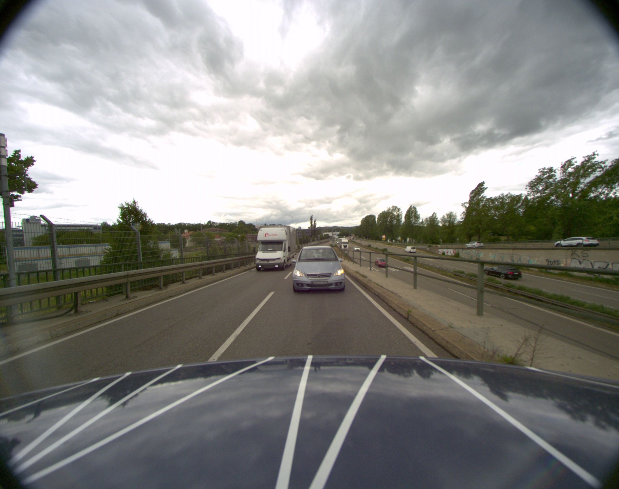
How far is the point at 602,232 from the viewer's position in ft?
112

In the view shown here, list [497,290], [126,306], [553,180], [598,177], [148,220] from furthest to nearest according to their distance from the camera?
1. [553,180]
2. [598,177]
3. [497,290]
4. [148,220]
5. [126,306]

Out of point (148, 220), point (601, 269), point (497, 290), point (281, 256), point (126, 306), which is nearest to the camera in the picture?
point (126, 306)

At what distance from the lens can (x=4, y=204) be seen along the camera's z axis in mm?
4172

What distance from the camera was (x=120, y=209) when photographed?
10.3 m

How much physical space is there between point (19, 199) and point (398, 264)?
46.4m

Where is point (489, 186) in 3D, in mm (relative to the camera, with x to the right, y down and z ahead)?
(53683, -18129, 65209)

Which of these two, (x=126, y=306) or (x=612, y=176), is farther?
(x=612, y=176)

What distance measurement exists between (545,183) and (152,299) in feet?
216

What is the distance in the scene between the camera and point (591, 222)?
125ft

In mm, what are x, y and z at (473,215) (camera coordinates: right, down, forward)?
(42877, -8257, 57385)

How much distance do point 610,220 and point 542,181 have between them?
668 inches

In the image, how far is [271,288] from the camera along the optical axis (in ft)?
29.2

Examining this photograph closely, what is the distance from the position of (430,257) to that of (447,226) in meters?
32.1

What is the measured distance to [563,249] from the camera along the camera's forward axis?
30.0 metres

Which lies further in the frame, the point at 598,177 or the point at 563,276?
the point at 598,177

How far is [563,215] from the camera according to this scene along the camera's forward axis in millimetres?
41085

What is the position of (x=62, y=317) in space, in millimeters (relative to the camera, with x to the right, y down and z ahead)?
(-5831, 1660, 5110)

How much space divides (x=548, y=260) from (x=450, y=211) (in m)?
51.9

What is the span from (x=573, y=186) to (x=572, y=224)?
14.3 meters

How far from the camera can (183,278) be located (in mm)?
8899

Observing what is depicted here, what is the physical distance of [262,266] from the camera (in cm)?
1398
